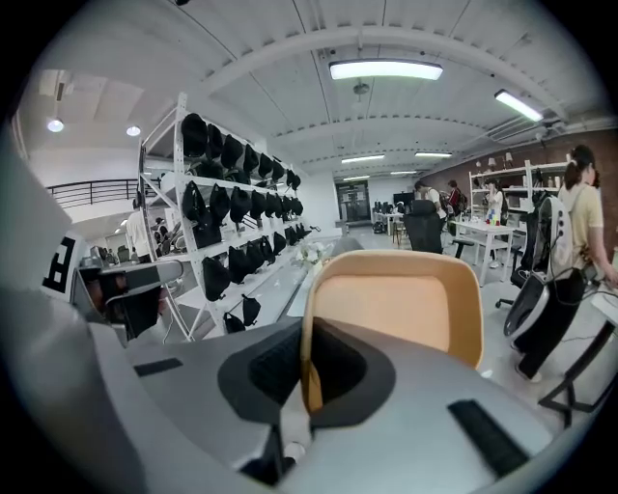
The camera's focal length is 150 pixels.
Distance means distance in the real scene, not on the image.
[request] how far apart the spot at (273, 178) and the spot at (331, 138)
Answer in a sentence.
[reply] From the spot at (273, 178) to the spot at (331, 138) it is 252 centimeters.
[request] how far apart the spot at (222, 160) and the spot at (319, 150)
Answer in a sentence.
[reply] From the spot at (222, 160) to the spot at (319, 150) it is 369 centimeters.
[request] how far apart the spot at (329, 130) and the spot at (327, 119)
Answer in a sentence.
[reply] From the spot at (329, 130) to the spot at (327, 119) it is 25 centimeters.
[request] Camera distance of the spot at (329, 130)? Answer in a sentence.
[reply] From the viewpoint of this photo, the spot at (329, 130) is 252 centimeters away.
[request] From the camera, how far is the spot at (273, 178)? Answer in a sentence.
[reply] The camera sees the spot at (273, 178) at a depth of 164 centimeters.
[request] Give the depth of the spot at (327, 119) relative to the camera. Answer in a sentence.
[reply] Relative to the camera, the spot at (327, 119) sits at a depth of 230 centimeters.
